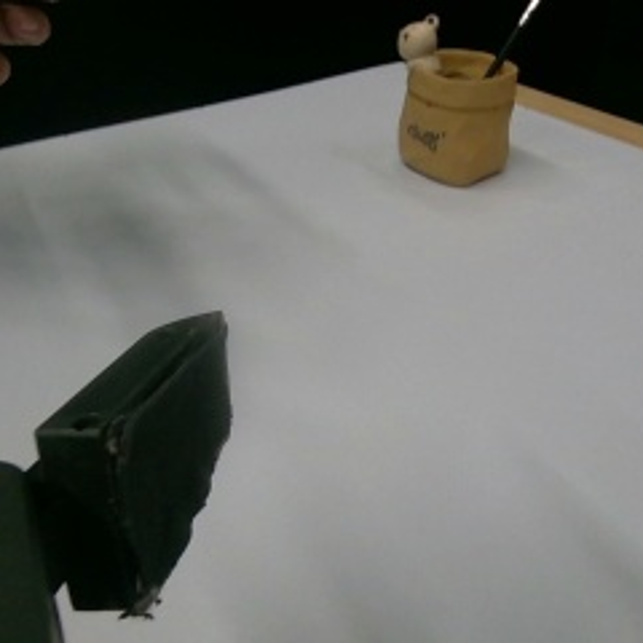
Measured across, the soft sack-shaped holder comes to 7.7 centimeters.
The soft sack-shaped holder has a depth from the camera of 39.5 centimeters.
